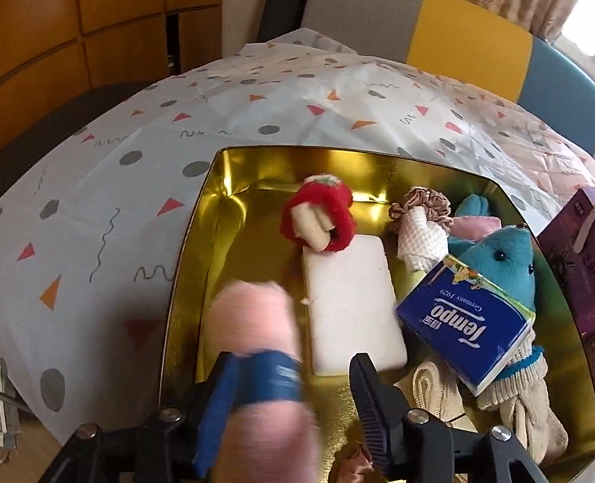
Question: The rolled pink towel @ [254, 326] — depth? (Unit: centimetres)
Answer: 14.0cm

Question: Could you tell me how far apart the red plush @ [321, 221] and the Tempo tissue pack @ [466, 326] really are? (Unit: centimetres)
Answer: 10.3cm

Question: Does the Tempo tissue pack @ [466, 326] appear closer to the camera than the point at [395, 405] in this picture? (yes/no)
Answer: no

